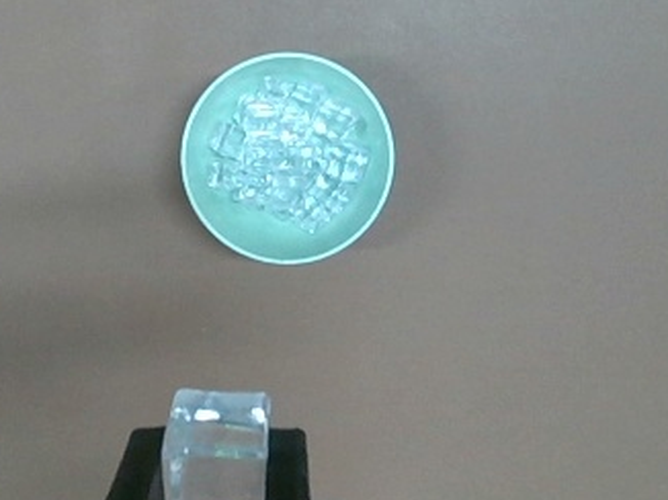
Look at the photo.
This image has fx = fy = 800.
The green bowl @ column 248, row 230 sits 370mm from the gripper's fingertips.
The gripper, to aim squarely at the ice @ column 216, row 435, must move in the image up.
